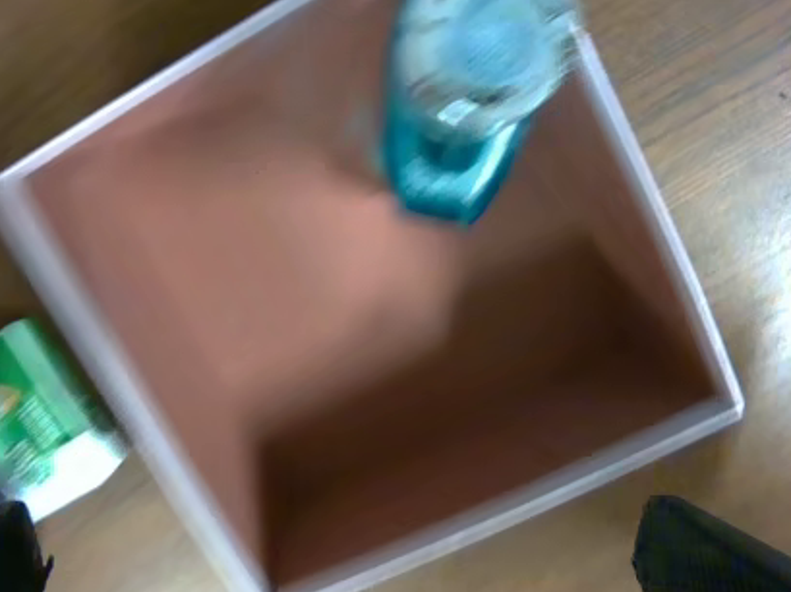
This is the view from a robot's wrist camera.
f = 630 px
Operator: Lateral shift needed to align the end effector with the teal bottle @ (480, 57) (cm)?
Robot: 2.4 cm right to line up with the teal bottle @ (480, 57).
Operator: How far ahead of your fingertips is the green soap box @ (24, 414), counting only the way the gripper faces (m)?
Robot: The green soap box @ (24, 414): 0.176 m.
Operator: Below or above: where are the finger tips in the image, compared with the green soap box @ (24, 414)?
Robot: In the image, the finger tips are below the green soap box @ (24, 414).
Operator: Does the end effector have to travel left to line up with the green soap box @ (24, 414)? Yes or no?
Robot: yes
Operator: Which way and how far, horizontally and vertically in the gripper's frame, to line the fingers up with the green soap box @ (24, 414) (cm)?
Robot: Aligning the claw with the green soap box @ (24, 414) in the gripper frame takes 15.5 cm left and 10.5 cm down.
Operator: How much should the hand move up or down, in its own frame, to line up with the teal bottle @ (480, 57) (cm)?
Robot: The gripper's vertical error to the teal bottle @ (480, 57), expressed in its own frame, is 6.4 cm up.
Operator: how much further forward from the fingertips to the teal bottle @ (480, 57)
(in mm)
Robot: Still 48 mm.
